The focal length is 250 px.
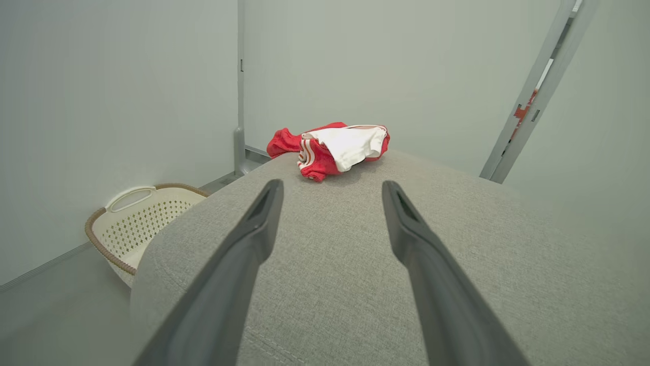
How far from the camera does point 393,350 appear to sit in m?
0.203

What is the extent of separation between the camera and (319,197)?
1.156ft

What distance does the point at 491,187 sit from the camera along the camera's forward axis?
466 millimetres

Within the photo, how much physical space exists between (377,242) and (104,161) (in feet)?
1.941

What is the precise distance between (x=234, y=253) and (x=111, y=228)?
690 mm

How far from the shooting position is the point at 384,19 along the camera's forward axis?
0.753m

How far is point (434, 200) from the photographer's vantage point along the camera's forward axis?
384mm

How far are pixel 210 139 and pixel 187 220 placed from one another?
519 millimetres

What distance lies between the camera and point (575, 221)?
0.398m

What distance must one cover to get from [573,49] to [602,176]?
373 millimetres

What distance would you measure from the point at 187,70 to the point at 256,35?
42.1 cm

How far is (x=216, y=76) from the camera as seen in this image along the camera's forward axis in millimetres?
701

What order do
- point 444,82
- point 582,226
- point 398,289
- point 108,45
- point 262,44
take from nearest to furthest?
point 398,289, point 582,226, point 108,45, point 444,82, point 262,44

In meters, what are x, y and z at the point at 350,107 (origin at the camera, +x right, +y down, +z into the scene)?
(0.093, -0.245, 0.900)

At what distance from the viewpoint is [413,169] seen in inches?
18.81

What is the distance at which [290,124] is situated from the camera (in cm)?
102.5

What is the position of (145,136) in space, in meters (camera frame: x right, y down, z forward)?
(-0.425, -0.091, 0.580)

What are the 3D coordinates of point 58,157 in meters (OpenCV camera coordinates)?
(-0.500, -0.032, 0.443)

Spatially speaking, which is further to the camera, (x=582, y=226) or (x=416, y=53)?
(x=416, y=53)

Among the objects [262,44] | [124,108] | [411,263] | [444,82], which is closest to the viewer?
[411,263]

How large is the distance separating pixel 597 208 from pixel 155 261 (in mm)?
1097

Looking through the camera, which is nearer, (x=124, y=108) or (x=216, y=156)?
(x=124, y=108)

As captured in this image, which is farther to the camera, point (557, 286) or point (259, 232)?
point (557, 286)
